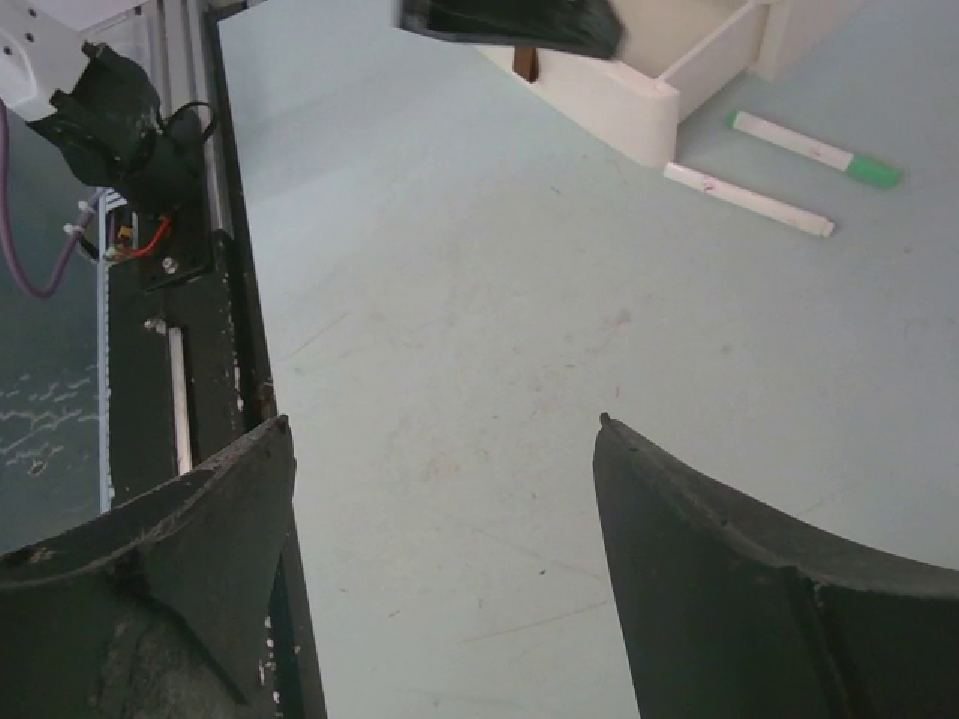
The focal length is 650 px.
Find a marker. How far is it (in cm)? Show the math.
Pixel: (871, 171)
Edge pixels: (730, 120), (898, 181)
Span in the image = √((898 − 730)² + (181 − 120)²) = 179 px
Physical span ≈ 12.1 cm
Depth = focal length × physical span ÷ span in the image = 650 × 12.1 ÷ 179 = 43.9 cm
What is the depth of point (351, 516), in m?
0.45
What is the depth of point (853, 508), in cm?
37.5
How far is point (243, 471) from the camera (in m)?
0.11
